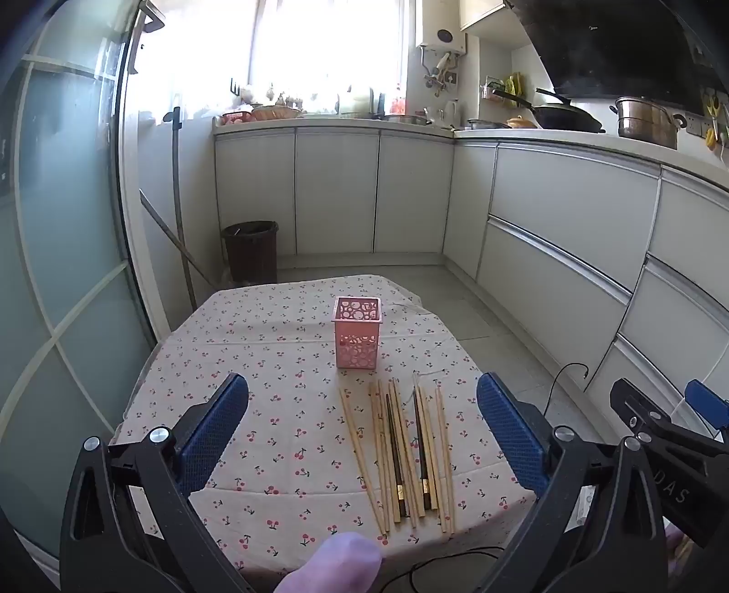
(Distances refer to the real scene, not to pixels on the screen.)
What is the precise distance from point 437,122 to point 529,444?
5.979 feet

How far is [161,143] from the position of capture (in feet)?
1.972

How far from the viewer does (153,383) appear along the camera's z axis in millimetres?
379

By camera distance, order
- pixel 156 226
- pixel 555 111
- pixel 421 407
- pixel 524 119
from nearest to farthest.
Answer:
1. pixel 421 407
2. pixel 156 226
3. pixel 555 111
4. pixel 524 119

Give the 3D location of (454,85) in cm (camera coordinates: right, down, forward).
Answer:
(64.4, -150.4, 150.3)

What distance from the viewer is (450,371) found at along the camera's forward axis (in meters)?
0.468

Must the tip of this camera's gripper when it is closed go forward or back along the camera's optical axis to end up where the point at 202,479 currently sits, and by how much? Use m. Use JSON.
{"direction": "back", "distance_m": 0.066}

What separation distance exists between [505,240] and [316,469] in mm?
1016

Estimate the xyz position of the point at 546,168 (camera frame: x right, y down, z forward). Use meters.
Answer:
(0.590, -0.420, 0.699)

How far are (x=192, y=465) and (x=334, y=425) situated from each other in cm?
32.9

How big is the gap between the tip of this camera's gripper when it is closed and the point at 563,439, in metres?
0.093

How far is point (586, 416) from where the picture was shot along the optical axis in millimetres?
607

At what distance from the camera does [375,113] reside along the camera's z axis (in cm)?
149.2

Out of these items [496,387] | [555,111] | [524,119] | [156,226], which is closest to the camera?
[496,387]

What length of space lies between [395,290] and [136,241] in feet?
2.037

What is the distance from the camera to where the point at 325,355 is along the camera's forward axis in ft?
1.634

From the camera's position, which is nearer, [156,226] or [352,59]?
[156,226]

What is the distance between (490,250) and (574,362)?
1.984ft

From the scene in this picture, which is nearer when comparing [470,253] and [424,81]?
[470,253]

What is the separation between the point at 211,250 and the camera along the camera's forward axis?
1144 mm

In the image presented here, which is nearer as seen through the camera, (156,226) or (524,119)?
(156,226)

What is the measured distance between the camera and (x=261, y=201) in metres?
1.243

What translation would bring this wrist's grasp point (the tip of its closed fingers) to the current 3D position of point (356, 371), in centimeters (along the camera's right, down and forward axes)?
(-1.4, 8.8, 33.4)

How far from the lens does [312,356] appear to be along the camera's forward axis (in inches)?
19.43

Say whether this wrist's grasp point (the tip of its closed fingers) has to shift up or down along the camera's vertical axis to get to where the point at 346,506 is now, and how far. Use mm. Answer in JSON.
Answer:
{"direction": "down", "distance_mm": 202}

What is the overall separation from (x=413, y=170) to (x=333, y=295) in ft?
3.104

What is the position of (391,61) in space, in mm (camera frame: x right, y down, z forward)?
(189, -1630, 1430)
